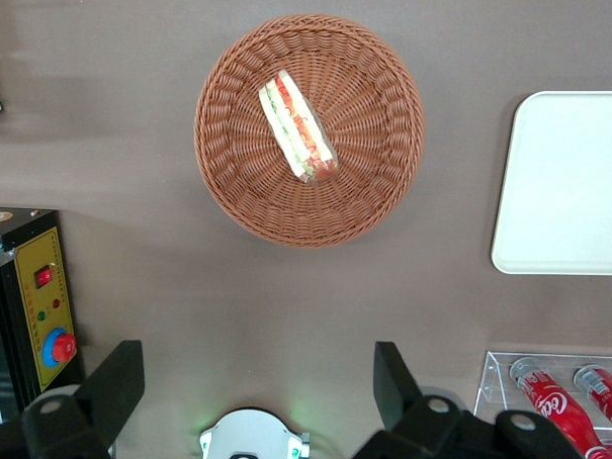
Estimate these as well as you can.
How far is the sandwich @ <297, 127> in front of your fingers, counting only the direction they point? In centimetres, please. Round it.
31 centimetres along the approach axis.
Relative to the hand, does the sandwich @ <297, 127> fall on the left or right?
Right, that's it.
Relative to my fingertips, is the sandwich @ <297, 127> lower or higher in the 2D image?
In the 2D image, the sandwich @ <297, 127> appears higher than the fingertips.
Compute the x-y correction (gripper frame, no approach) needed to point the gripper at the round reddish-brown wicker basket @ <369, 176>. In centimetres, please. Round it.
You'd move 13 centimetres to the right and 5 centimetres up.
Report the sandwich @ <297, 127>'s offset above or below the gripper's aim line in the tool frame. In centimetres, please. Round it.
In the end effector's frame, the vertical correction needed to align with the sandwich @ <297, 127> is 11 centimetres up.
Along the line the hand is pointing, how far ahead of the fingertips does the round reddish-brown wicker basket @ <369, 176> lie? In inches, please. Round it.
Looks like 16 inches.
